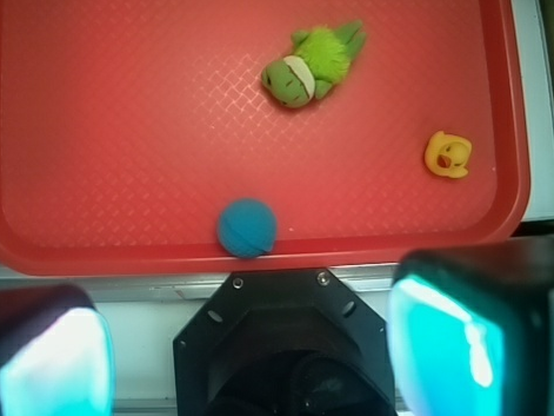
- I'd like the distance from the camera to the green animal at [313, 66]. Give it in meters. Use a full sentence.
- The depth of the green animal at [313, 66] is 0.267 meters.
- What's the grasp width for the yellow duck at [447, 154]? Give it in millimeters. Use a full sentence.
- The true width of the yellow duck at [447, 154] is 30 millimeters.
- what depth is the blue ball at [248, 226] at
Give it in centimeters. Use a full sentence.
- The range from the camera to the blue ball at [248, 226] is 25.5 centimeters.
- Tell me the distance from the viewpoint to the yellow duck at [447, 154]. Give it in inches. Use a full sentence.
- The yellow duck at [447, 154] is at a depth of 10.8 inches.
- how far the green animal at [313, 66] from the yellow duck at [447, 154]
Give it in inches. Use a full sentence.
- In the real scene, the green animal at [313, 66] and the yellow duck at [447, 154] are separated by 4.5 inches, point to point.
